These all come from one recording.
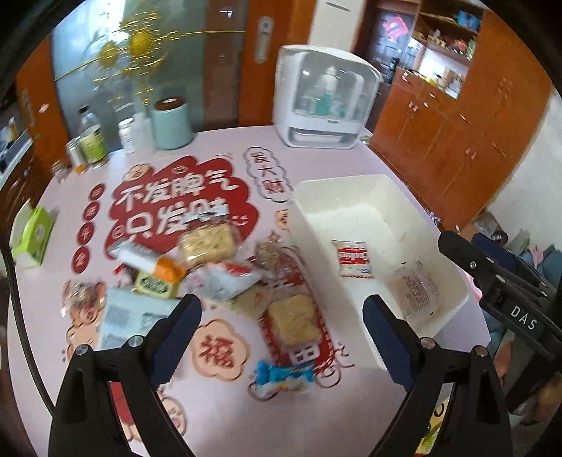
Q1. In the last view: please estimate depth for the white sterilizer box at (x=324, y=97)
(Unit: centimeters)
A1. Approximately 47.6 cm.

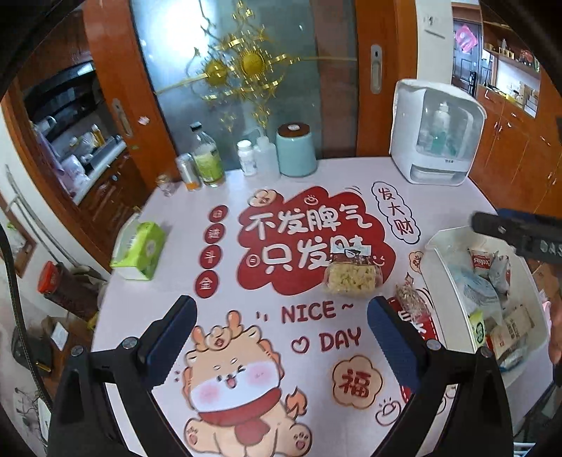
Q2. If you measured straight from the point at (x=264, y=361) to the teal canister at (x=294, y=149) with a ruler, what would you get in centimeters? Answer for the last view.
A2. Approximately 47.9 cm.

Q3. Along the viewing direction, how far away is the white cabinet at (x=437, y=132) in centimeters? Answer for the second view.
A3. Approximately 40.6 cm.

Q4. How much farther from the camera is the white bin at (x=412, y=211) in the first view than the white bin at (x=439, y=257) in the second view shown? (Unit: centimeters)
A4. 8.8 cm.

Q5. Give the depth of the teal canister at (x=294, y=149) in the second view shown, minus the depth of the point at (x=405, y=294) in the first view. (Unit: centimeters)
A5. 21.4 cm.

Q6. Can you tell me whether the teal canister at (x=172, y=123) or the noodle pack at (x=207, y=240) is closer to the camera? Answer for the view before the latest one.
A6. The noodle pack.

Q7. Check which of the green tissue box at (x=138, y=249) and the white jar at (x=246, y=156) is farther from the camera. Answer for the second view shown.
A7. The white jar.

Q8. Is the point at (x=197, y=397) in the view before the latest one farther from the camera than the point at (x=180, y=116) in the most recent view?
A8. No.

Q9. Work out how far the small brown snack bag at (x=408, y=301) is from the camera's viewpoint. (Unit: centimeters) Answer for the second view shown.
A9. Approximately 30.2 cm.

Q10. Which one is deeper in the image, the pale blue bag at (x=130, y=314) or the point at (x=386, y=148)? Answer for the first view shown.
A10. The point at (x=386, y=148).

